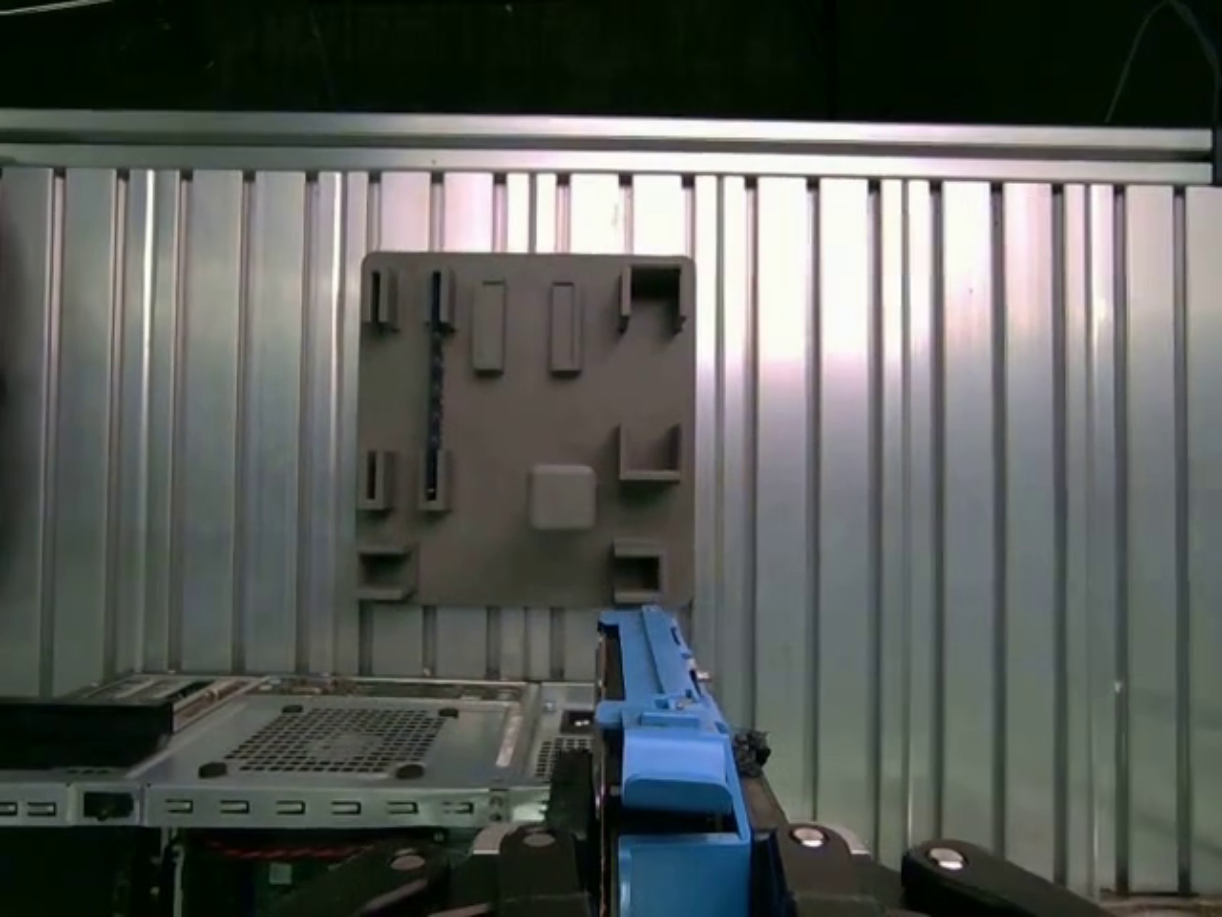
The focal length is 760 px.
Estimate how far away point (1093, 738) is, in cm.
47.1
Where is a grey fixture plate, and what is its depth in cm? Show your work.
Pixel: (527, 421)
Endpoints: (524, 604), (529, 256)
Apparent span = sqrt((529 - 524)**2 + (604 - 256)**2) = 348 px
Real span ~ 21.3 cm
Distance = focal length * real span / apparent span = 760 * 21.3 / 348 = 46.5 cm
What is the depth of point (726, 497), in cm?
47.3
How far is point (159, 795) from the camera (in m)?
0.293
